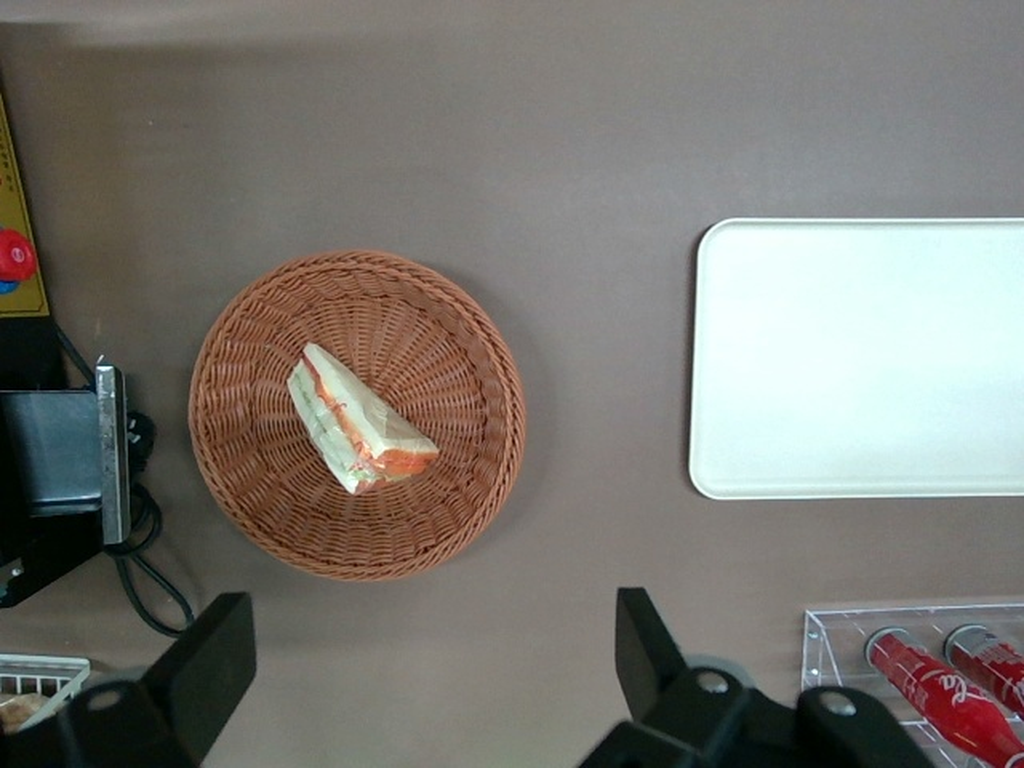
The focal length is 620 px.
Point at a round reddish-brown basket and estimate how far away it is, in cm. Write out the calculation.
Pixel: (464, 495)
Edges: (188, 416), (524, 416)
Size in the image = 524 - 188 = 336 px
True size ≈ 29.3 cm
Distance = focal length · true size / size in the image = 620 · 29.3 / 336 = 54.1 cm
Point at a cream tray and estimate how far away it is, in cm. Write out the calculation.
Pixel: (858, 354)
Edges: (855, 219), (856, 496)
Size in the image = √((856 - 855)² + (496 - 219)²) = 277 px
True size ≈ 26.7 cm
Distance = focal length · true size / size in the image = 620 · 26.7 / 277 = 59.8 cm
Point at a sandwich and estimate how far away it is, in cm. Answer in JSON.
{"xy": [357, 420], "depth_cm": 48.7}
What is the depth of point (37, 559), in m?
0.522
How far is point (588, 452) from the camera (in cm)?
60.5
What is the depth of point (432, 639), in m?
0.636
